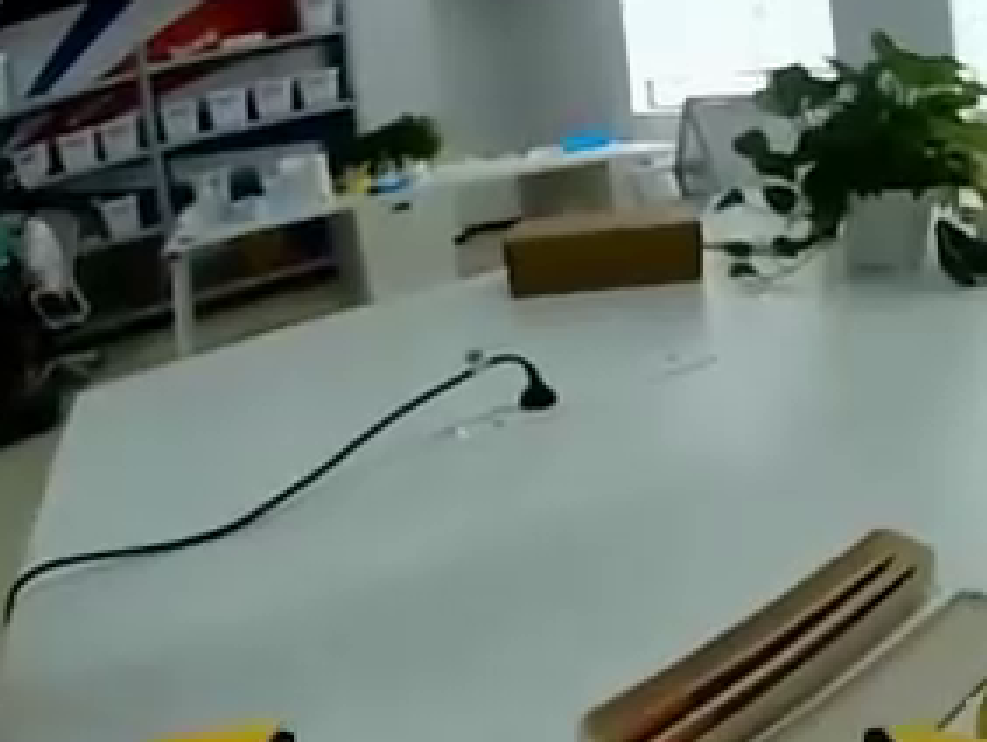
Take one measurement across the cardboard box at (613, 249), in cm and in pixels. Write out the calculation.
Actual span: about 29.7 cm
Edges: (505, 259), (700, 241)
Span in pixels = sqrt((700 - 505)^2 + (259 - 241)^2) = 196 px
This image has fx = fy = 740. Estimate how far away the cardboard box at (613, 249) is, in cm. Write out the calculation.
Depth = focal length * actual span / span in pixels = 740 * 29.7 / 196 = 112.1 cm
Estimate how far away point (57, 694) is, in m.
0.378
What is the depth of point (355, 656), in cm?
42.2
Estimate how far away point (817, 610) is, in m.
0.408
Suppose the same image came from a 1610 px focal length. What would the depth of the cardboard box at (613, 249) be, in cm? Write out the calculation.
Depth = focal length * actual span / span in pixels = 1610 * 29.7 / 196 = 244.0 cm
